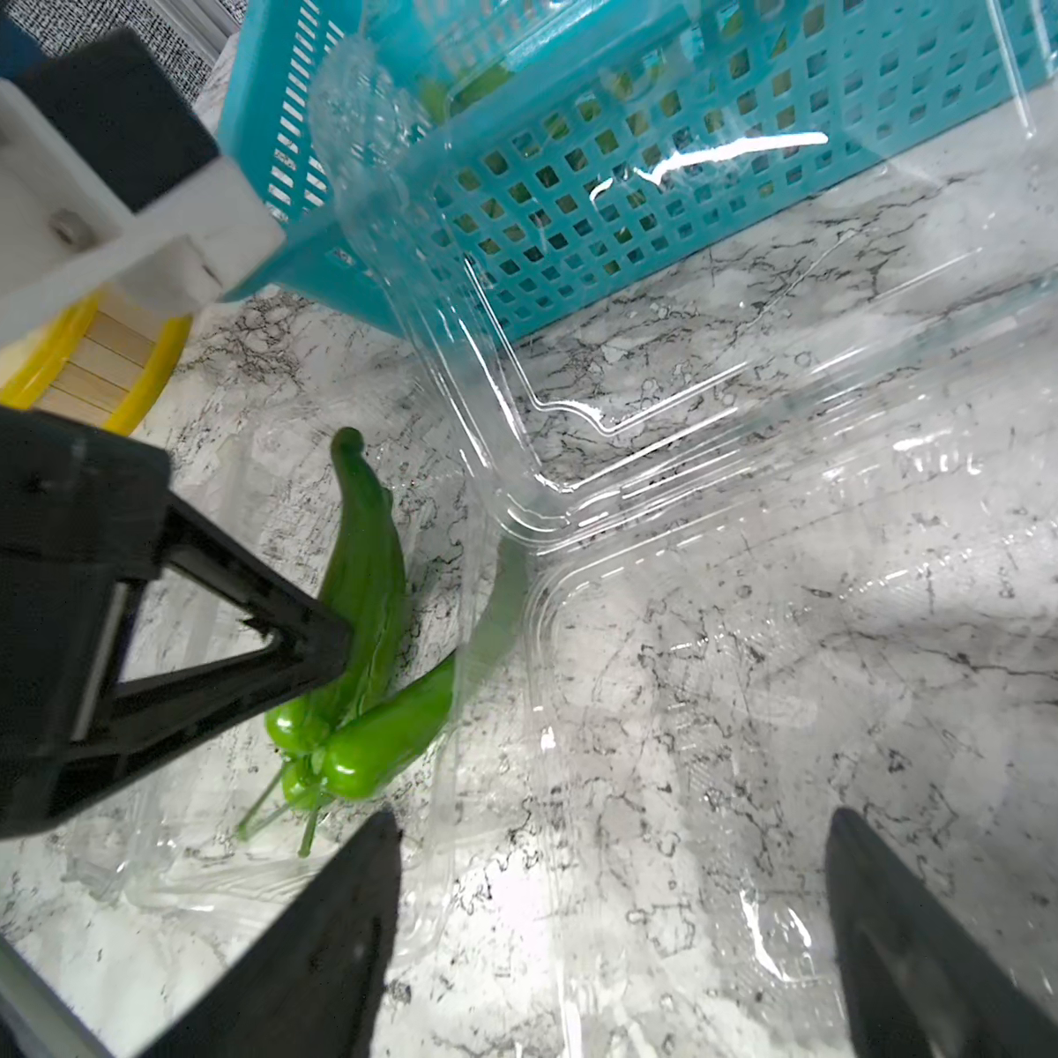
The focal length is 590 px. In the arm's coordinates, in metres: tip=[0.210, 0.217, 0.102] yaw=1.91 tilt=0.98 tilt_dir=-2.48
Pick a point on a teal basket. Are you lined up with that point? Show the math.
Teal basket: pixel (637, 82)
Going straight down, the gripper lands at: (753, 837)
Offset right in the image ≈ 0.005 m (measured in the arm's xy plane; from this camera angle, the point appears left of the landing spot)
Offset up in the image ≈ 0.190 m
Image right, in the arm's axes = (cos(yaw), sin(yaw)) = (cos(1.91), sin(1.91)) = (-0.333, 0.943)
Image up, in the arm's axes = (-sin(yaw), cos(yaw)) = (-0.943, -0.333)
Move = offset right * image right + offset up * image up = 0.005 * (-0.333, 0.943) + 0.190 * (-0.943, -0.333) = (-0.181, -0.059) m
Goal = tip + move = (0.210, 0.217) + (-0.181, -0.059) = (0.029, 0.158) m
Distance to move = sqrt((-0.181)^2 + (-0.059)^2) = 0.190 m
Lined up (within 0.02 m)? 0.190 >= 0.02, so no
